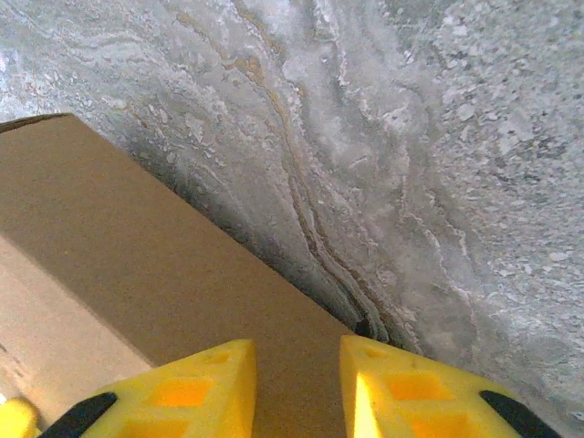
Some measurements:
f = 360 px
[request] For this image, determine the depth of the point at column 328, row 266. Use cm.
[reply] Close to 13.2cm.
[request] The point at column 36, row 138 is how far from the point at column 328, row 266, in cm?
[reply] It's about 10.7cm.
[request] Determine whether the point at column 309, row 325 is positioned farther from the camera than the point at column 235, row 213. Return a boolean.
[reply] False
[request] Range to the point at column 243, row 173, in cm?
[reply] The point at column 243, row 173 sits about 13.3cm away.
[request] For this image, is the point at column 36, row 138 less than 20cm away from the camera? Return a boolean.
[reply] True
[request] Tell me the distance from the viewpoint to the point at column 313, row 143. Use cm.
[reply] Around 11.4cm.
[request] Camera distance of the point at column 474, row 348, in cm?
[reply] Roughly 11.7cm from the viewpoint.
